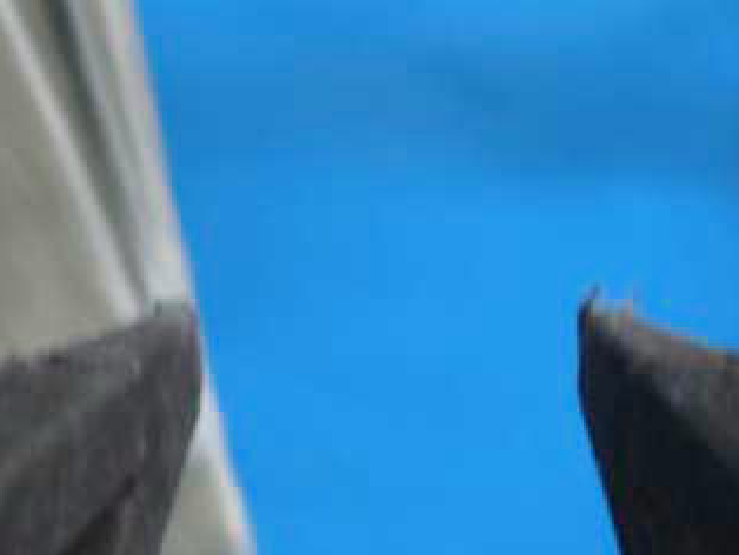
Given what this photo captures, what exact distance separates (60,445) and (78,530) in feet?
0.039

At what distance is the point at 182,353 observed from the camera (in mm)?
160

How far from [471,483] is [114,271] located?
0.325 ft

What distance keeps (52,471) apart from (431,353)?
0.840 feet

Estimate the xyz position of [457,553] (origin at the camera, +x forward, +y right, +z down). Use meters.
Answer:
(0.353, 0.021, 0.065)

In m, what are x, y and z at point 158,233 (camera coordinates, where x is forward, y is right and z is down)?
(0.364, -0.051, -0.011)

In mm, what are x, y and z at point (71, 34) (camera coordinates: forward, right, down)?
(361, -72, -59)

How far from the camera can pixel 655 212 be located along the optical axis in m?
0.398

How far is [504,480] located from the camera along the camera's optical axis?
362mm

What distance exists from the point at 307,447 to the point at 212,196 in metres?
0.068

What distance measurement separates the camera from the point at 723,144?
1.346 ft

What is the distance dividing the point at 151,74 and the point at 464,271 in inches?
3.75

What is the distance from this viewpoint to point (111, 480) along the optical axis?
0.444 feet

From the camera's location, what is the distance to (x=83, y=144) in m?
0.359

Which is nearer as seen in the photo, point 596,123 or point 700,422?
point 700,422

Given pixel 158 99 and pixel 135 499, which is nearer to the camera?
pixel 135 499

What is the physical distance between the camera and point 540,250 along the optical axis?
1.270 feet

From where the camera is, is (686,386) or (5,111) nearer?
(686,386)

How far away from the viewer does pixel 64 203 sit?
1.151 feet

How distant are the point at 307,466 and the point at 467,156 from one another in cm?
9.5

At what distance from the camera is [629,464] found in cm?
14.8
